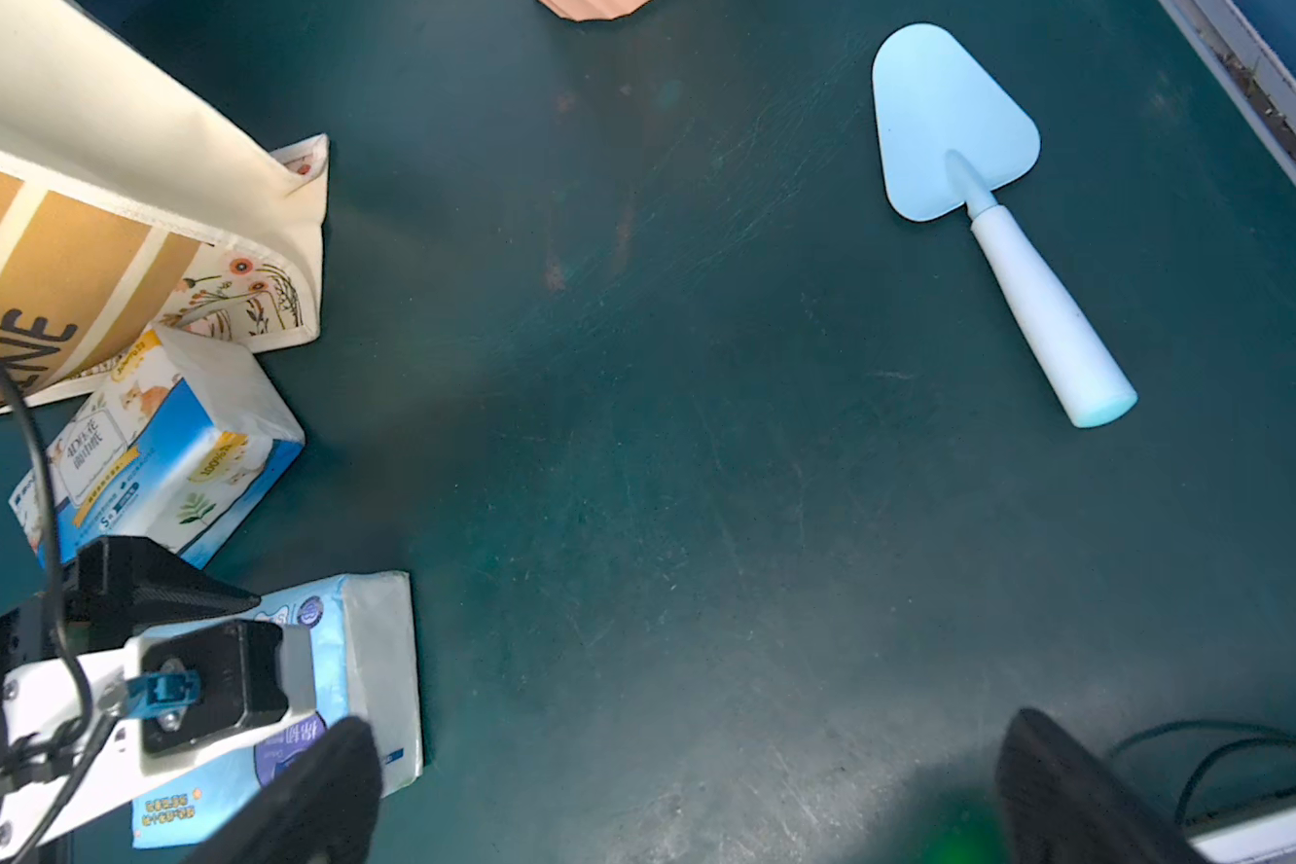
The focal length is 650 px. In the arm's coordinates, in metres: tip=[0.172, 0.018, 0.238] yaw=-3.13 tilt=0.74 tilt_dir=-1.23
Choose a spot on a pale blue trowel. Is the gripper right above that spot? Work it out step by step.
Pale blue trowel: at (961, 142)
Going straight down, the gripper lands at: (814, 618)
Error right in the picture ≈ 0.082 m
Error up in the picture ≈ 0.216 m
Picture right, in the arm's axes = (cos(yaw), sin(yaw)) = (cos(-3.13), sin(-3.13)) = (-1.000, -0.012)
Picture up, in the arm's axes = (-sin(yaw), cos(yaw)) = (0.012, -1.000)
Move = error right · picture right + error up · picture up = 0.082 · (-1.000, -0.012) + 0.216 · (0.012, -1.000) = (-0.079, -0.217) m
Target = tip + move = (0.172, 0.018) + (-0.079, -0.217) = (0.093, -0.199) m
Distance to move = √((-0.079)² + (-0.217)²) = 0.231 m
Lined up (within 0.02 m)? 0.231 ≥ 0.02, so no
